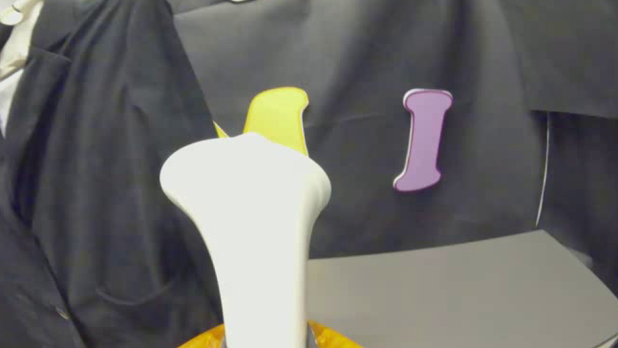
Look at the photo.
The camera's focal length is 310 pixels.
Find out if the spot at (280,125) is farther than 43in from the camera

No.

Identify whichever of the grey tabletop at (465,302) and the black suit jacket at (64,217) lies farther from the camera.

That would be the grey tabletop.

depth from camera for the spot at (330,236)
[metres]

0.780m.

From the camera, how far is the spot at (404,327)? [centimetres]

About 31.7cm from the camera.

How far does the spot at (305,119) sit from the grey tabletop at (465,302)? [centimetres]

Close to 52.3cm.

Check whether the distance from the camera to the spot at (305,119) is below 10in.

No.

